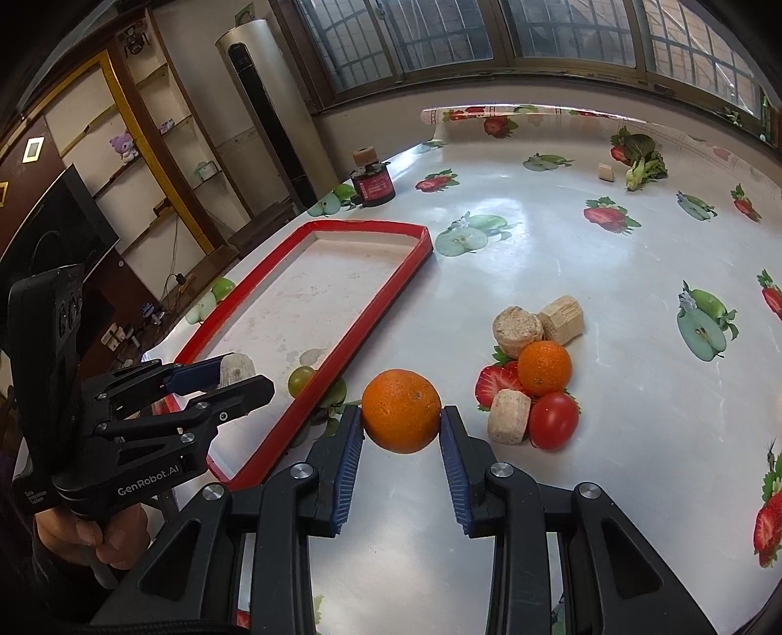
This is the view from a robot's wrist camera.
the orange near 400,404, width
In centimeters, please.
3.2 centimeters.
